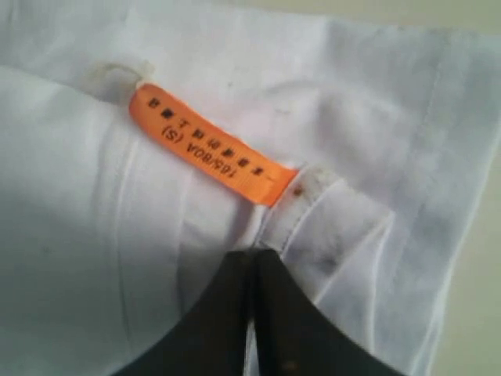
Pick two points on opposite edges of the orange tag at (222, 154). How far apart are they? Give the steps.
Real span ≈ 5.2 cm
Endpoints: (130, 99), (283, 191)
Span in the image = √((283 - 130)² + (191 - 99)²) = 179 px
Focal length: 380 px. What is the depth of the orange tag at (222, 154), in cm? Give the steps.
Depth = focal length · real span / span in the image = 380 · 5.2 / 179 = 11.0 cm
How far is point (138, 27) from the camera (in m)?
0.128
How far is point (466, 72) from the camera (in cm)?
12.5
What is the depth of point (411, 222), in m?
0.121
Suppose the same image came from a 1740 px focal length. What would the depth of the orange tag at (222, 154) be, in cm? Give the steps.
Depth = focal length · real span / span in the image = 1740 · 5.2 / 179 = 50.5 cm
